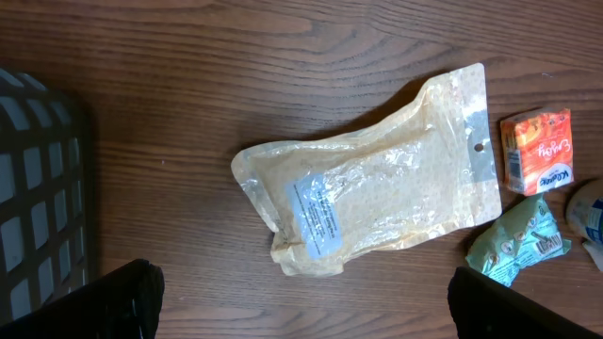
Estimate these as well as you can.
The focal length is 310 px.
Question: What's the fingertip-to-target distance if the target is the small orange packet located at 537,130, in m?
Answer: Around 0.290 metres

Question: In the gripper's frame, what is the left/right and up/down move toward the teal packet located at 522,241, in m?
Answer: Right 0.211 metres, down 0.117 metres

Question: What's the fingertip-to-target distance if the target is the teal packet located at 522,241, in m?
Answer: Around 0.290 metres

